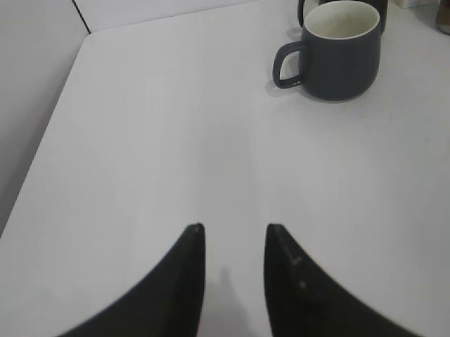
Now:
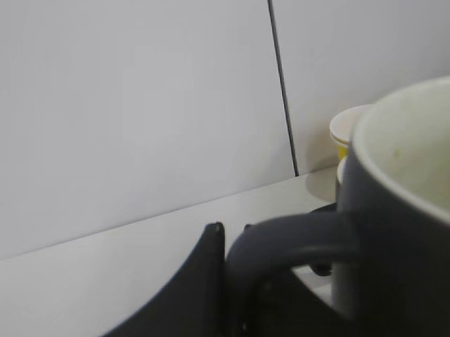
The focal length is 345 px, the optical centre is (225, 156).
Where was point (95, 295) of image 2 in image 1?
[176, 43]
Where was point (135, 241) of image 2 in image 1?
[196, 21]
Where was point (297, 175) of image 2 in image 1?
out of view
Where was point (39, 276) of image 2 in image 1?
[140, 36]
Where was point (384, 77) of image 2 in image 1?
out of view
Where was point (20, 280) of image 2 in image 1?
[129, 37]
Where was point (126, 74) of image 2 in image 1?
out of view
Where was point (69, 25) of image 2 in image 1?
out of view
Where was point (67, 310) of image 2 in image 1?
[162, 49]
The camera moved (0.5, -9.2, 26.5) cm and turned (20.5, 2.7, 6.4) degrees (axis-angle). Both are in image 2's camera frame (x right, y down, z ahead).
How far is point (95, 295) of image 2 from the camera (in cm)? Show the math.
Same point in image 1: (176, 43)
Lens distortion: small
Without the rotation = (176, 43) rotated by (-20.5, -2.7, -6.4) degrees = (157, 176)
Shift in y = 176 - 295 = -119 px
Pixels from centre = 176 - 156 = 20 px
Depth = (focal length * move down - pixels from centre * move ahead) / shift = (345 * (-9.2) - 20 * 26.5) / (-119) = (-3174 - 530) / (-119) = -3704 / (-119) = 31.1 cm
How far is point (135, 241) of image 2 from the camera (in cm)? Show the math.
Same point in image 1: (196, 21)
Lens distortion: small
Without the rotation = (196, 21) rotated by (-20.5, -2.7, -6.4) degrees = (175, 155)
Shift in y = 155 - 241 = -86 px
Pixels from centre = 155 - 156 = -1 px
Depth = (focal length * move down - pixels from centre * move ahead) / shift = (345 * (-9.2) - (-1) * 26.5) / (-86) = (-3174 - (-26.5)) / (-86) = -3147.5 / (-86) = 36.6 cm
